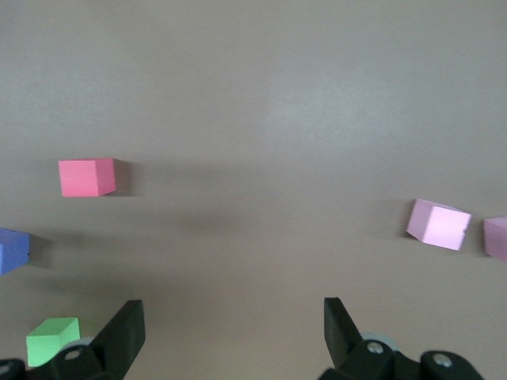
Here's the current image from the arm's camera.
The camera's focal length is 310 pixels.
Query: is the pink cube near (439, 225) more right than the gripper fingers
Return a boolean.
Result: True
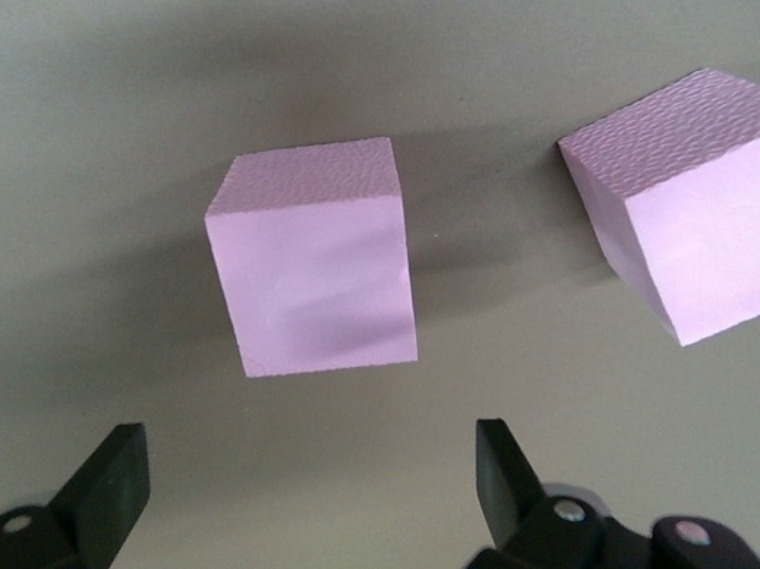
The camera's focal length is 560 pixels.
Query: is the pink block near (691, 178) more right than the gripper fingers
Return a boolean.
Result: True
